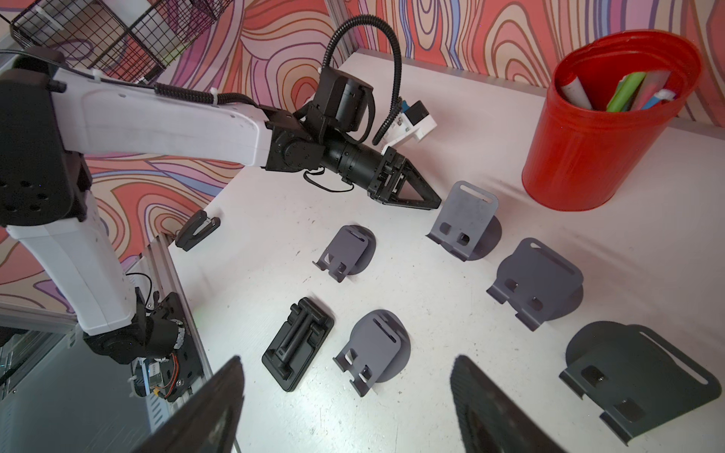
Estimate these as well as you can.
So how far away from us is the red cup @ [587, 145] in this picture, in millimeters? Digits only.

256

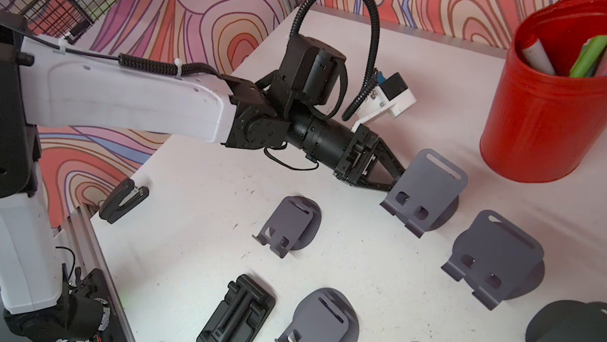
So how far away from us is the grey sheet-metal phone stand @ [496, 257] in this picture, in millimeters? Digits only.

283

